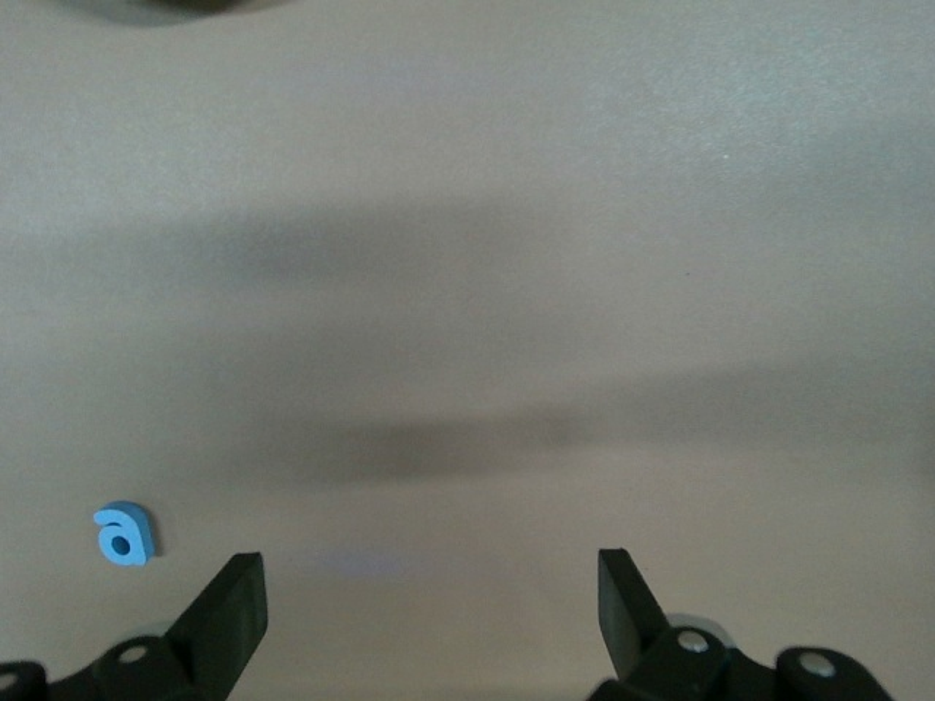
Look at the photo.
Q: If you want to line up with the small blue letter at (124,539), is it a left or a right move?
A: left
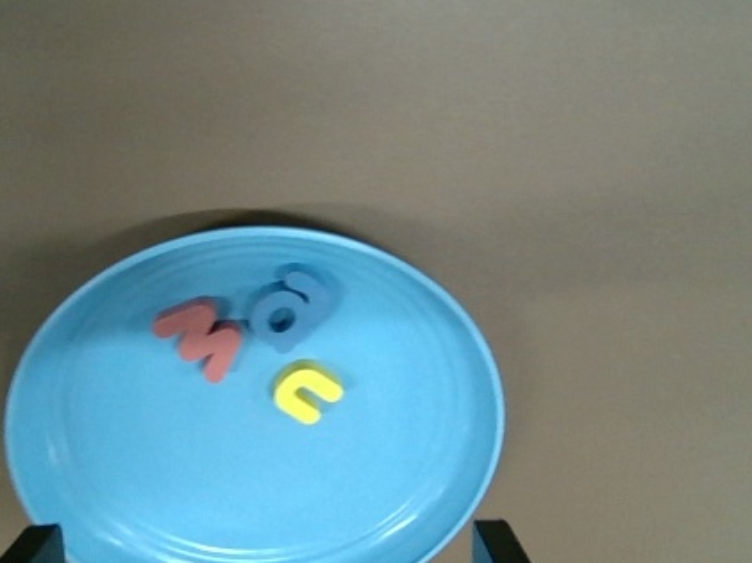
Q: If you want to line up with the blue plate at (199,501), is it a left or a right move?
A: left
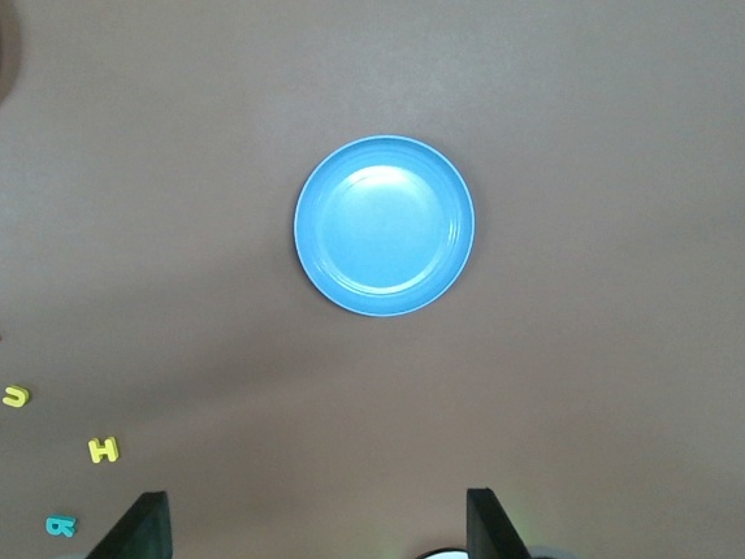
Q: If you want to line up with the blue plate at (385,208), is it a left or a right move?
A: right
